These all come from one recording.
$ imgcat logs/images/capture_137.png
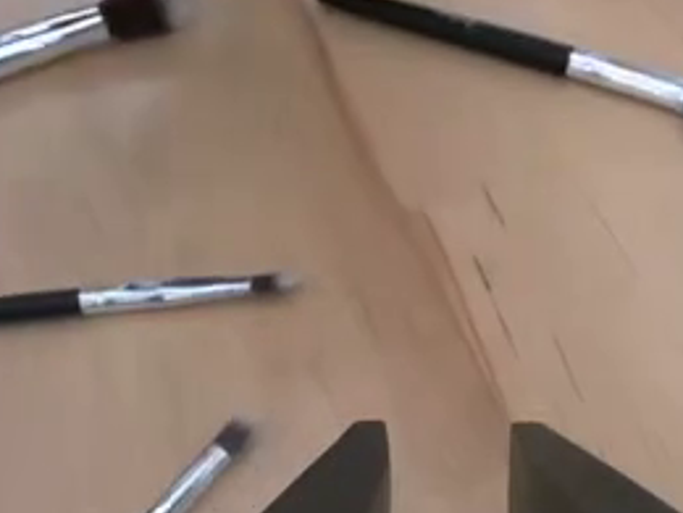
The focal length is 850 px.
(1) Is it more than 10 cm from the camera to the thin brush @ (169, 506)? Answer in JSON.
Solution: {"value": true}
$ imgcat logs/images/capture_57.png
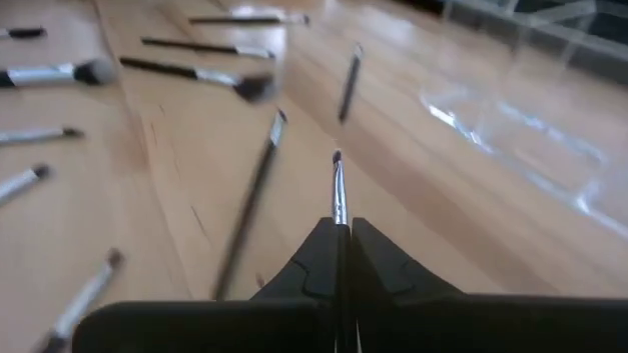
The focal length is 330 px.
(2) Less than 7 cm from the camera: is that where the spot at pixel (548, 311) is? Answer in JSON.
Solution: {"value": true}
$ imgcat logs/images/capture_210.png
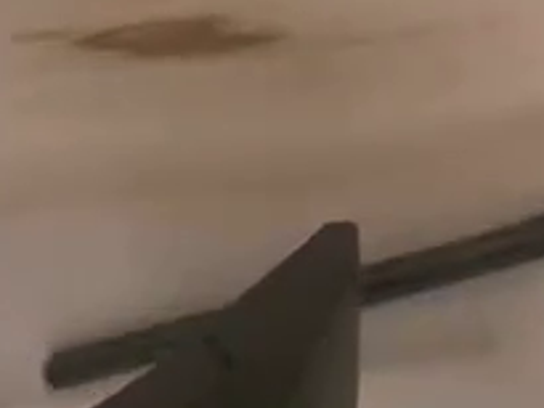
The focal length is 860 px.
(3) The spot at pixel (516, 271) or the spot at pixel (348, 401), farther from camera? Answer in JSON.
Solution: {"value": "spot at pixel (516, 271)"}
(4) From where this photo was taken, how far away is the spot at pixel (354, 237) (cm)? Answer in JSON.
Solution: {"value_cm": 9.9}
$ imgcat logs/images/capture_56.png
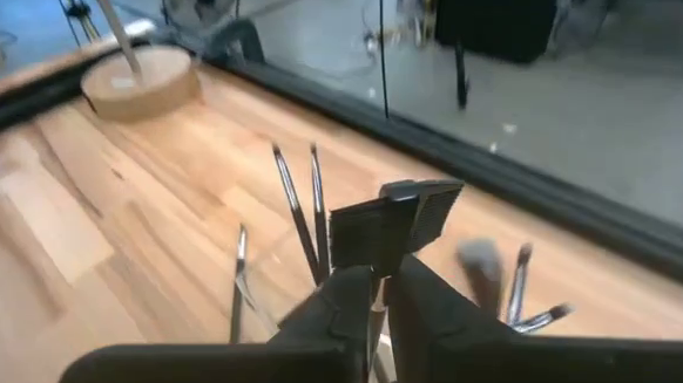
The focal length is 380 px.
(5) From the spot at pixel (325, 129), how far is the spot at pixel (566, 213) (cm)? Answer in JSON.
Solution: {"value_cm": 25.4}
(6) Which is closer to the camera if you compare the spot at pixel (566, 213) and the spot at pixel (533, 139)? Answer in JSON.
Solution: {"value": "spot at pixel (566, 213)"}
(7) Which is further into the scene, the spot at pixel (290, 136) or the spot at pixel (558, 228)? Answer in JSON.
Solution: {"value": "spot at pixel (290, 136)"}
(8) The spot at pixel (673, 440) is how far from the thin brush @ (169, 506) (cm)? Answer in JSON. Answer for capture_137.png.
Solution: {"value_cm": 10.2}
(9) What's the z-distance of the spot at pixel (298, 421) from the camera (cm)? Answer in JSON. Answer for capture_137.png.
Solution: {"value_cm": 18.0}
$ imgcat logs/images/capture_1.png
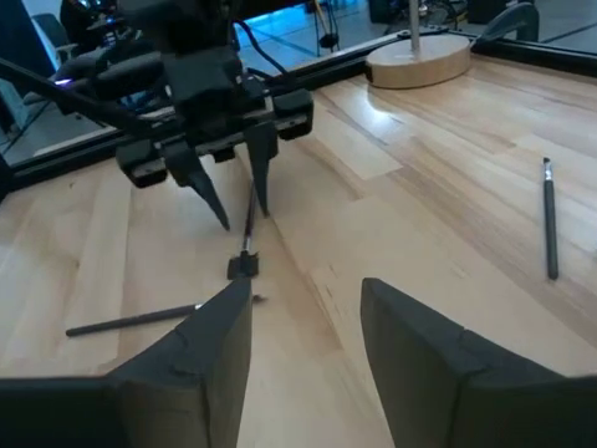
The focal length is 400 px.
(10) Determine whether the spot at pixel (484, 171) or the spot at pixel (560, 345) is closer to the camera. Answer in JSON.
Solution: {"value": "spot at pixel (560, 345)"}
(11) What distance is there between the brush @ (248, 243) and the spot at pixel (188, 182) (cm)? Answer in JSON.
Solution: {"value_cm": 7.7}
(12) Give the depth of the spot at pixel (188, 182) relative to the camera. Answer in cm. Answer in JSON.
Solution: {"value_cm": 35.0}
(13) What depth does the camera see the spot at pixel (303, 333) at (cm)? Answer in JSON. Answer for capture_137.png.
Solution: {"value_cm": 19.4}
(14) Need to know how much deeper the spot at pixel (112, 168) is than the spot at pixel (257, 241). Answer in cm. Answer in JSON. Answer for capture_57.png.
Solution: {"value_cm": 3.4}
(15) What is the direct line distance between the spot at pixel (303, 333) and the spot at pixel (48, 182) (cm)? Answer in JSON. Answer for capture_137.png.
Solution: {"value_cm": 9.1}
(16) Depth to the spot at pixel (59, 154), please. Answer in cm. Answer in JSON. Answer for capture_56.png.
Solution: {"value_cm": 43.7}
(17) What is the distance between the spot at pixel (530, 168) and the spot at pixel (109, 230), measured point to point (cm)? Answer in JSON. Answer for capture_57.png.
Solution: {"value_cm": 24.4}
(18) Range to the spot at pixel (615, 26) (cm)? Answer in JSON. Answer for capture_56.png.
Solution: {"value_cm": 240.0}
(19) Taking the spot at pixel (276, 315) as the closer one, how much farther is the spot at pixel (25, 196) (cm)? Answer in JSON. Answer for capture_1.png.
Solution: {"value_cm": 27.9}
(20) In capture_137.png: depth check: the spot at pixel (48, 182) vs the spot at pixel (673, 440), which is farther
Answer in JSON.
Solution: {"value": "spot at pixel (48, 182)"}
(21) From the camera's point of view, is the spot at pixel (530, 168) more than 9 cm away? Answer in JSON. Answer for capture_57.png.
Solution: {"value": true}
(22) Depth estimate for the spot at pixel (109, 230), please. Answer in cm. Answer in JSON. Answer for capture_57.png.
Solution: {"value_cm": 15.8}
